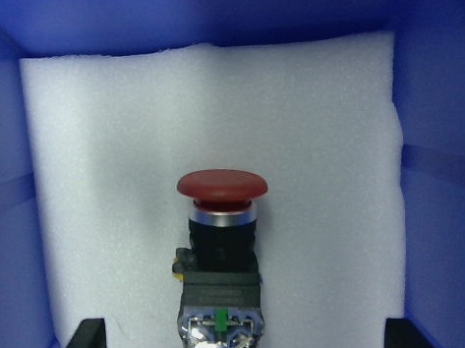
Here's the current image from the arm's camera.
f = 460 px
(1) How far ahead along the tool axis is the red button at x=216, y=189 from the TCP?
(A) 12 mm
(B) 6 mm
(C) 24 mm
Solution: C
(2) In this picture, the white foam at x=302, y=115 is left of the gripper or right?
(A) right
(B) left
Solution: A
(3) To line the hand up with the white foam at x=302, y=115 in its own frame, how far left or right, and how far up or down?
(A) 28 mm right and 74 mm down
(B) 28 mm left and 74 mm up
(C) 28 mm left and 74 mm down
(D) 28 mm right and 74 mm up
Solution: D
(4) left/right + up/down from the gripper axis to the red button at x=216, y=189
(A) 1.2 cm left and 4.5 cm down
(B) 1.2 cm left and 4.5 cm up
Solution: B
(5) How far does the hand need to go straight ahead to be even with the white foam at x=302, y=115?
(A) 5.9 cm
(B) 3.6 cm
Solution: A
